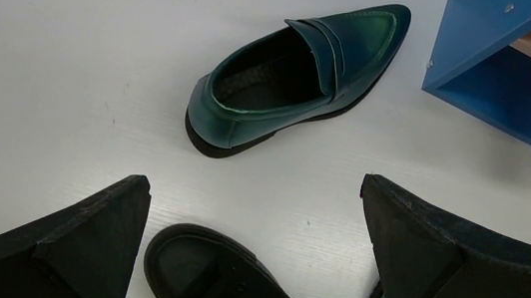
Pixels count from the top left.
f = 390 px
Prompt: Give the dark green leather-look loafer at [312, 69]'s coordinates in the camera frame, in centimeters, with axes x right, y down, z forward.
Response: (4.2, -6.9, 38.8)

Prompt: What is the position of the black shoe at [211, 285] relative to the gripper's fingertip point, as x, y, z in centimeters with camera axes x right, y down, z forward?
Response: (-4.5, 11.0, 18.4)

